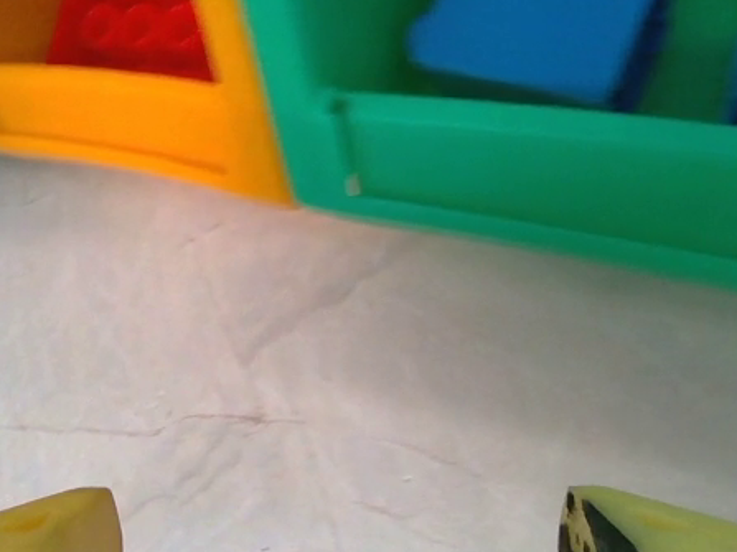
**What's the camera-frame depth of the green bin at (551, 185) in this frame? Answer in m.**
It's 0.112 m away.

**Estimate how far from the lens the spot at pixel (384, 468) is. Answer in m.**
About 0.158 m from the camera.

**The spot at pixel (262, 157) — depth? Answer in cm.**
Its depth is about 13.6 cm.

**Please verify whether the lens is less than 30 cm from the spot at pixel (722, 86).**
yes

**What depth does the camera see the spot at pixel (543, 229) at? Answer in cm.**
Depth: 11.7 cm.

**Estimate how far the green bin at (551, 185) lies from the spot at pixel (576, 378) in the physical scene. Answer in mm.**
It comes to 51 mm.

